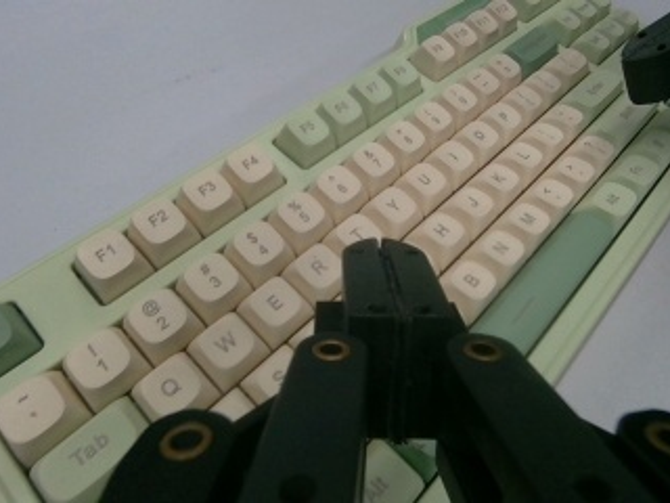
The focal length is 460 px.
The spot at (645, 338) sits 17.4 cm from the camera.
The straight-line distance between the spot at (658, 254) and the spot at (145, 275) is 20.8 cm.
Along the camera's viewing axis, the spot at (222, 66) is 25.5 cm out.
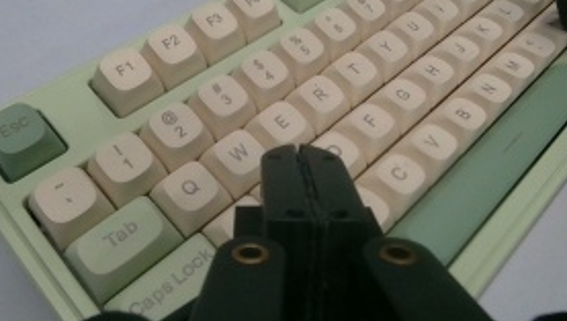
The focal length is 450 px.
The spot at (437, 111) sits 16.2 cm from the camera.
The straight-line distance between the spot at (207, 50) and the spot at (369, 35) is 6.5 cm.
Along the camera's viewing axis, the spot at (99, 68) is 13.5 cm out.
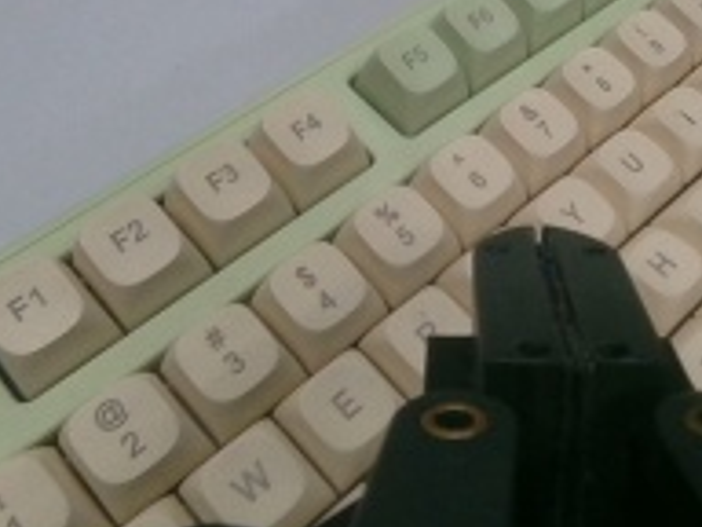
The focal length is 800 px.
The spot at (290, 400) sits 13.0 cm from the camera.
The straight-line distance between the spot at (575, 60) and the spot at (137, 331) is 10.2 cm.
Along the camera's viewing axis, the spot at (553, 473) is 7.3 cm out.
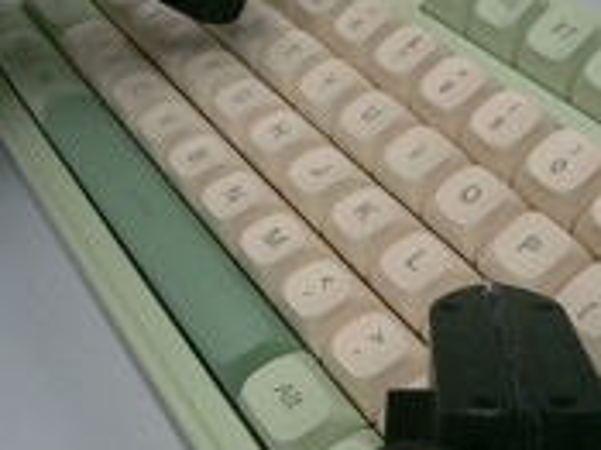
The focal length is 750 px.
The spot at (427, 242) sits 15.3 cm from the camera.
The straight-line distance between the spot at (290, 77) and the spot at (231, 121) is 2.0 cm.
Along the camera's viewing axis, the spot at (231, 121) is 19.8 cm out.
